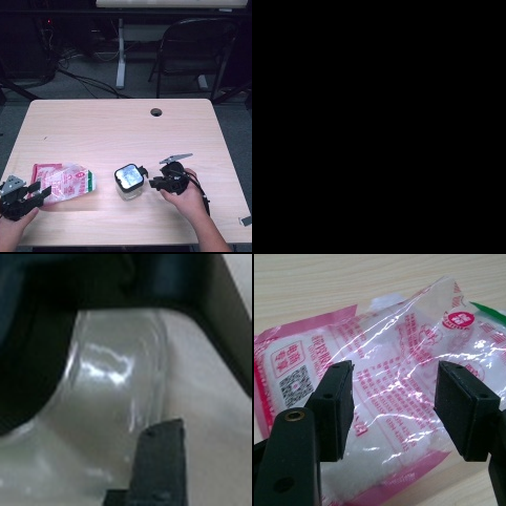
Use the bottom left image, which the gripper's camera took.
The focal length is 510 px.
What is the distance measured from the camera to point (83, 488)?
6.39 inches

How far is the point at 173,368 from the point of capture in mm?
172

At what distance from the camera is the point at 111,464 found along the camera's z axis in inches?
6.39

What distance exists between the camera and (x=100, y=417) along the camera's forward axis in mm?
171

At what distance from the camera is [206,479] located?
0.151 meters

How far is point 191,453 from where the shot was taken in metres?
0.156

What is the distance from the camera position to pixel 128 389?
17.2 centimetres

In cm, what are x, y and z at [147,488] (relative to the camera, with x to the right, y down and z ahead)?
(0.3, 1.7, 7.8)

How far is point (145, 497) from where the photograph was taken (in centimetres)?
7.5

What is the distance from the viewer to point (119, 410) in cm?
17.0
